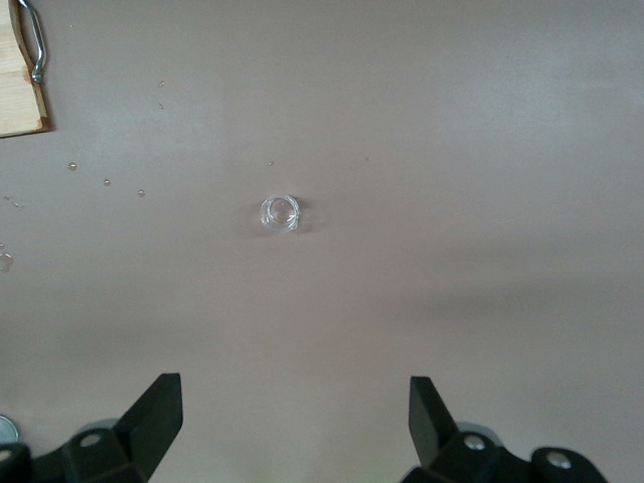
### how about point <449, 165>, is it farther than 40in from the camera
No

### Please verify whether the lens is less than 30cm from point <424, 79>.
No

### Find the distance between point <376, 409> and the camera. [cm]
61.0cm

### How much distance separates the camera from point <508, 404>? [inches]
23.8in

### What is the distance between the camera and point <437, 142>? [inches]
21.0in

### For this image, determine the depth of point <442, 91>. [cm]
52.2cm

